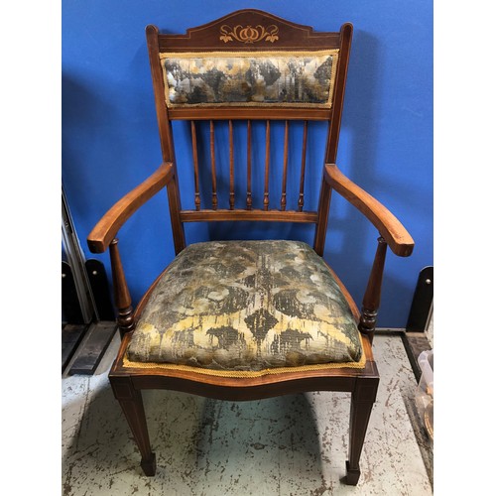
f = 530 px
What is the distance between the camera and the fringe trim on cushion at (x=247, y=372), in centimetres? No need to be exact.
Estimated at 103cm.
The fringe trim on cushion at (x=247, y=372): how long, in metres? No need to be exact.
That's around 0.48m.
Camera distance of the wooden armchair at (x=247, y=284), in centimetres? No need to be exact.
The camera is 113cm from the wooden armchair at (x=247, y=284).
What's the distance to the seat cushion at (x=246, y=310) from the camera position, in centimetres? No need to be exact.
That's 105cm.
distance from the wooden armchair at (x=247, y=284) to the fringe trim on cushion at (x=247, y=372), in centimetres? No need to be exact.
roughly 19cm
